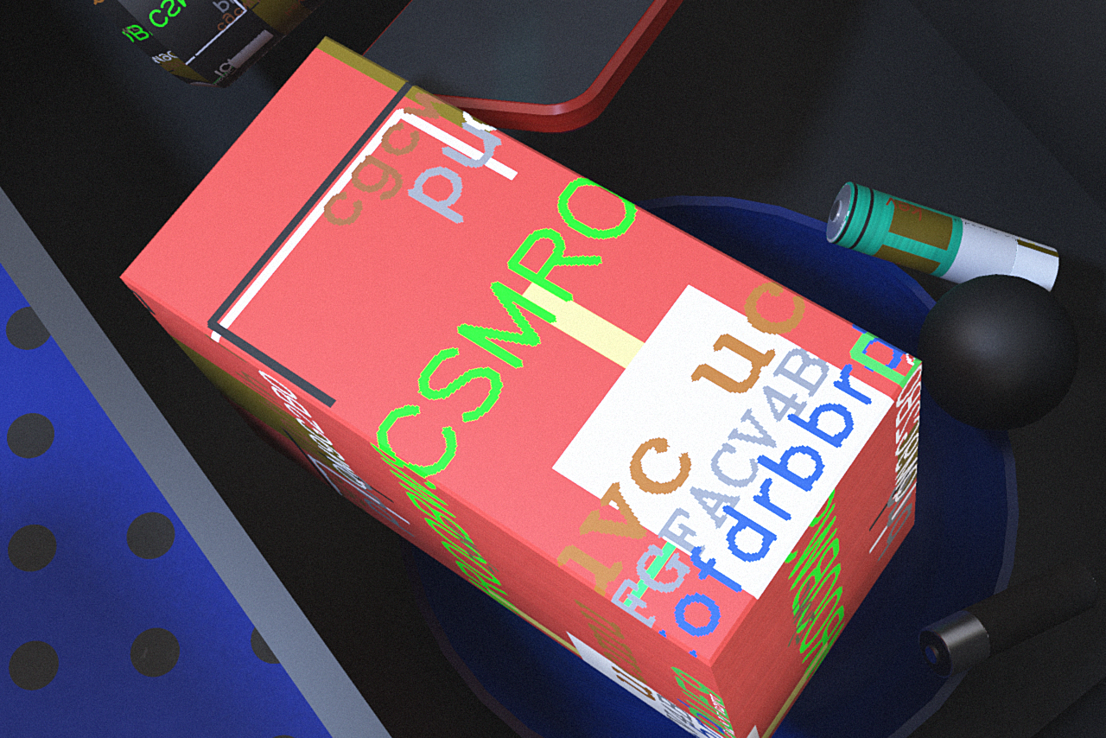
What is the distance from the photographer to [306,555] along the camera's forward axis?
0.504 m

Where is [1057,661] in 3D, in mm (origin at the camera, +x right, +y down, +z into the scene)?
(149, 86, 498)

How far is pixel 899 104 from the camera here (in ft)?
1.825

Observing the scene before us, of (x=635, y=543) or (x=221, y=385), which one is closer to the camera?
(x=635, y=543)

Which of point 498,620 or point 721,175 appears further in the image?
point 721,175

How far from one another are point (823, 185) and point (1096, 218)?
88mm

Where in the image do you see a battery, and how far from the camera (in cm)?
[933, 239], 48.0 cm

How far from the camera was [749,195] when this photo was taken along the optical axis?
545mm

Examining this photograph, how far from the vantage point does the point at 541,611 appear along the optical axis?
363 millimetres

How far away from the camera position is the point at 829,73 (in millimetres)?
559

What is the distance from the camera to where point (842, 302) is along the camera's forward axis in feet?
1.662

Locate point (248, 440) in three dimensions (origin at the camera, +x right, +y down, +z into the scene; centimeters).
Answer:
(-9.3, 2.2, 51.5)

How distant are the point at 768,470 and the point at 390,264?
0.087 meters

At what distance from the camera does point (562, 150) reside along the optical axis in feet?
1.799

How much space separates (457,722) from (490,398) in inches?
7.74

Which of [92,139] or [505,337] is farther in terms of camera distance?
[92,139]

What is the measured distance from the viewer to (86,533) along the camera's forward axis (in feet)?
1.665

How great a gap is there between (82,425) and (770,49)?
25.3 cm
